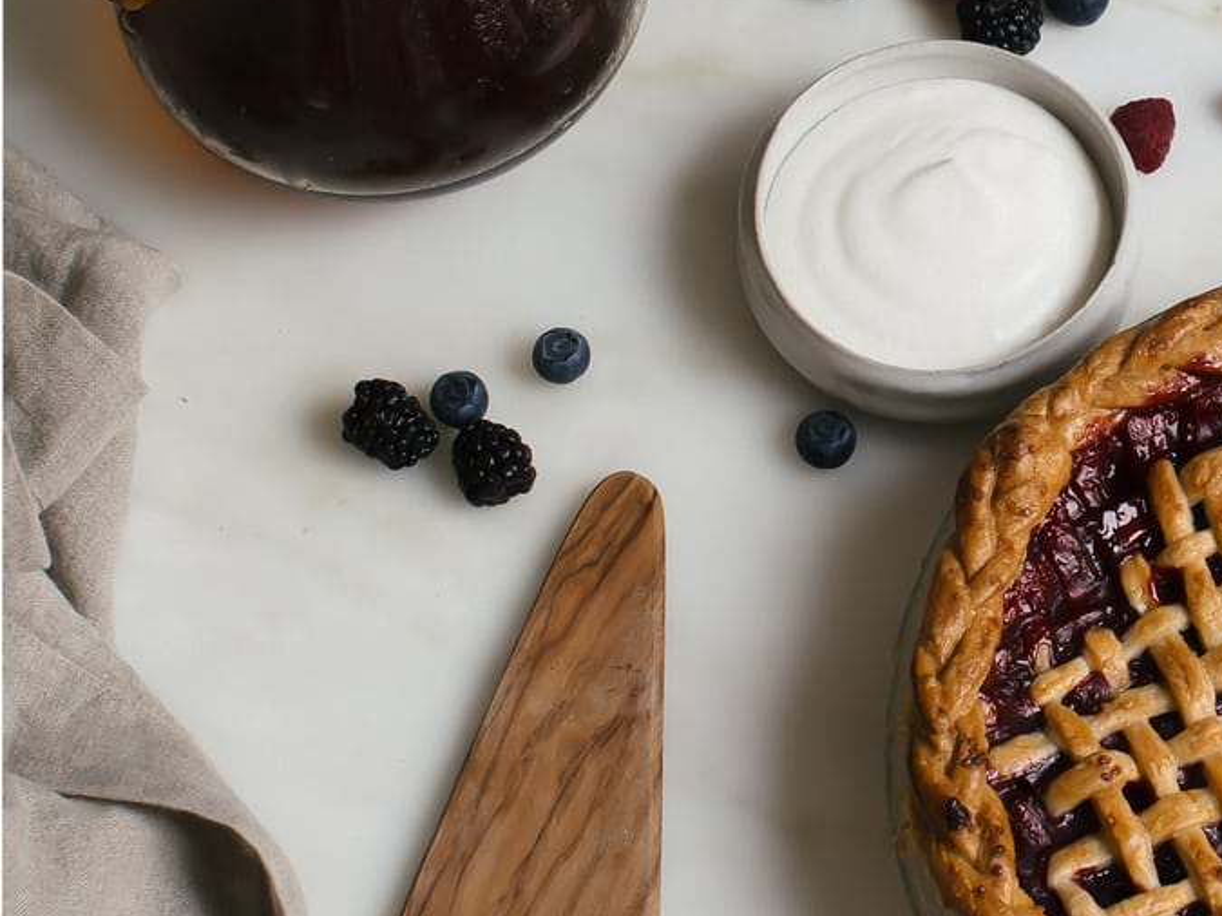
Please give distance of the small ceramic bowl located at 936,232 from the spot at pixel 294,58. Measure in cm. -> roughly 15.4 cm
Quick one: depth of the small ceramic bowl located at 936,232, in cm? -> roughly 87.6 cm
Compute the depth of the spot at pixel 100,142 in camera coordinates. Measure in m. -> roughly 0.929 m
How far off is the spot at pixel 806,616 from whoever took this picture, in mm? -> roughly 872 mm
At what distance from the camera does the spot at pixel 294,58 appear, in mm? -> roughly 855 mm
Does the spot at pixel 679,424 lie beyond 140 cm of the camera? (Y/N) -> N
